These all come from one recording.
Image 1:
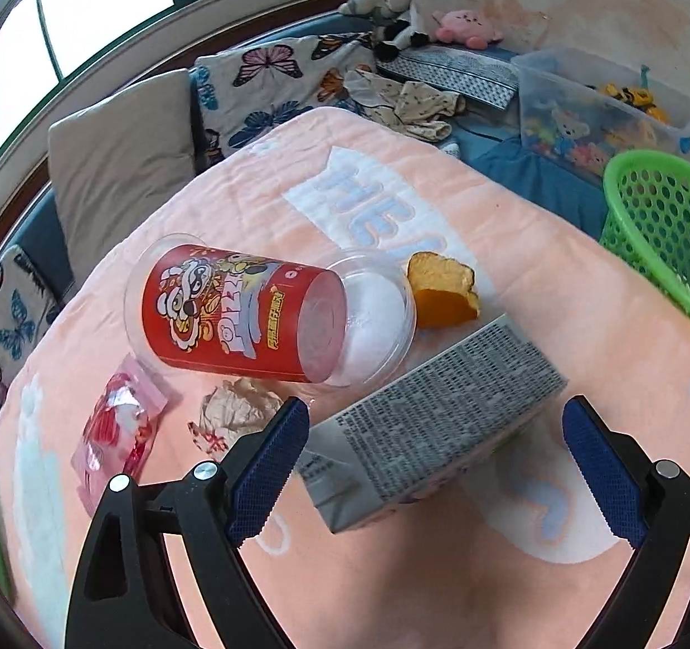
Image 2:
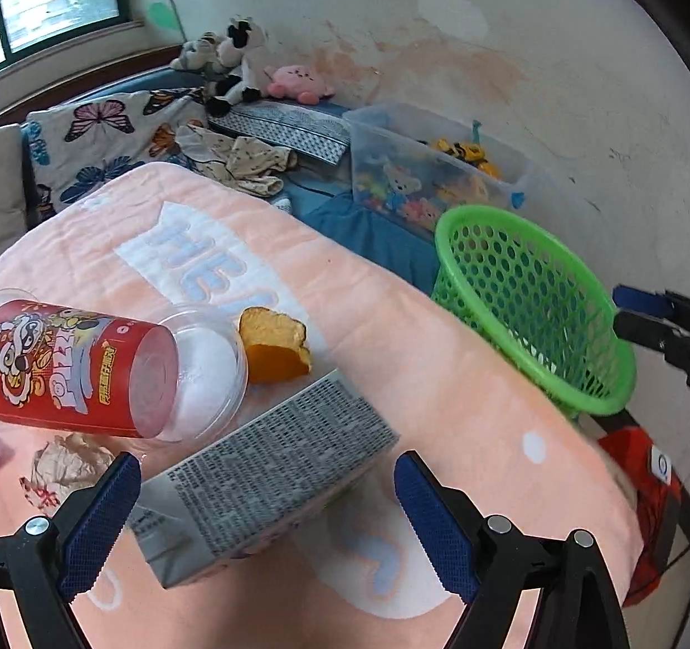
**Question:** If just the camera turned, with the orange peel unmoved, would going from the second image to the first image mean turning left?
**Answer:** yes

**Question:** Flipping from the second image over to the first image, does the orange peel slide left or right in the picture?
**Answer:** right

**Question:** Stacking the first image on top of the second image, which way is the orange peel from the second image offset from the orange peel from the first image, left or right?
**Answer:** left

